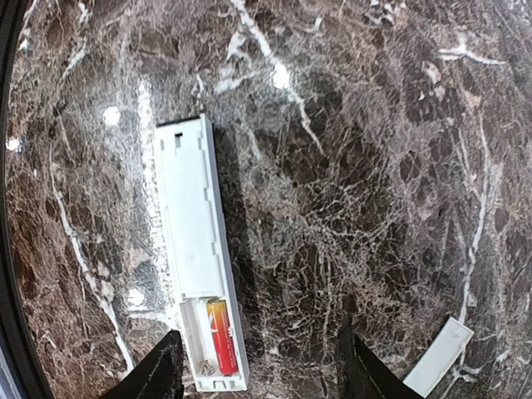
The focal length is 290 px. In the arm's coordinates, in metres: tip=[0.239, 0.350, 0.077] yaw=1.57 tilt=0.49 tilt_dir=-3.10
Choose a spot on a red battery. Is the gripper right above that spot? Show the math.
Red battery: at (217, 307)
Going straight down, the gripper lands at: (262, 296)
Error right in the picture ≈ -0.023 m
Error up in the picture ≈ -0.001 m
Picture right, in the arm's axes = (cos(yaw), sin(yaw)) = (cos(1.57), sin(1.57)) = (0.001, 1.000)
Picture up, in the arm's axes = (-sin(yaw), cos(yaw)) = (-1.000, 0.001)
Move = error right * picture right + error up * picture up = -0.023 * (0.001, 1.000) + (-0.001) * (-1.000, 0.001) = (0.001, -0.023) m
Goal = tip + move = (0.239, 0.350) + (0.001, -0.023) = (0.240, 0.327) m
Distance to move = sqrt(0.001^2 + (-0.023)^2) = 0.023 m
Lined up (within 0.02 m)? 0.023 >= 0.02, so no
